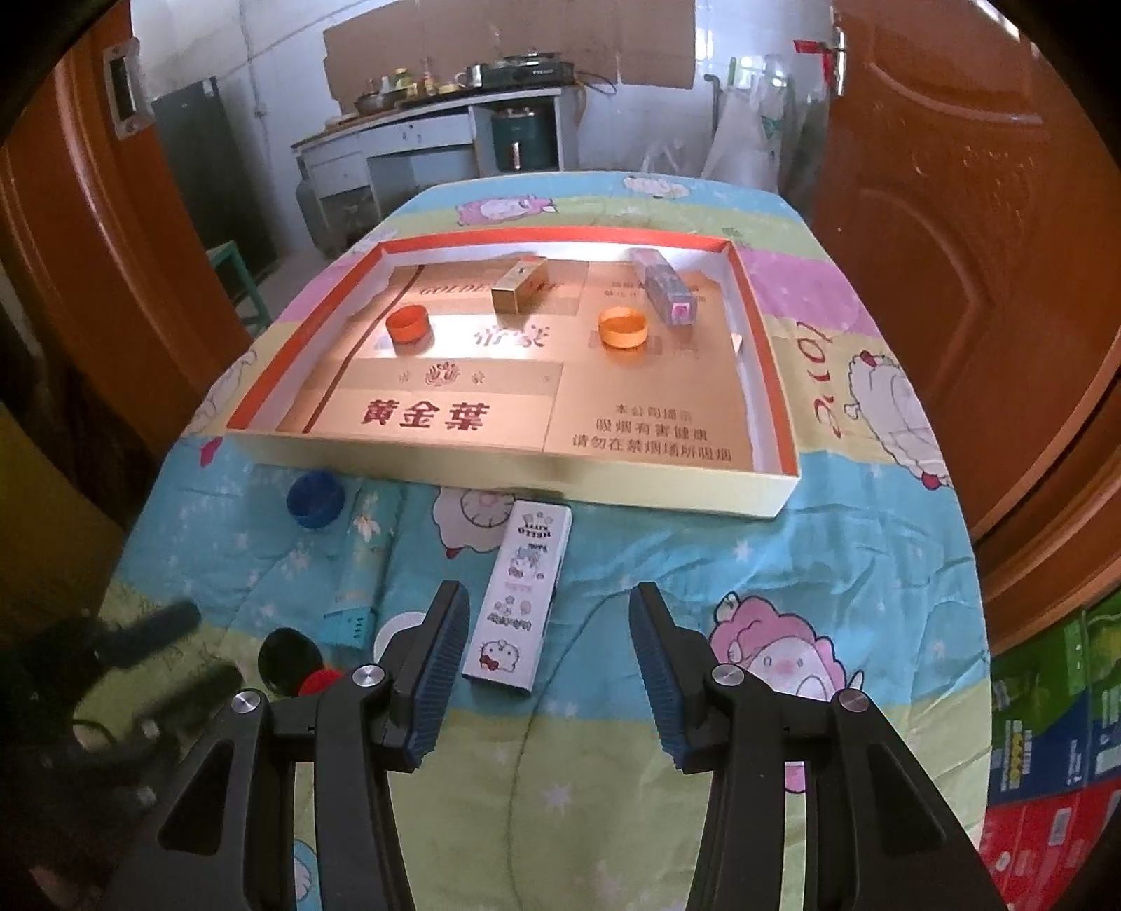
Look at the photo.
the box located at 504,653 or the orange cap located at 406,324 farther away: the orange cap
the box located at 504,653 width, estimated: 1 inch
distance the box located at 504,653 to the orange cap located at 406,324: 9 inches
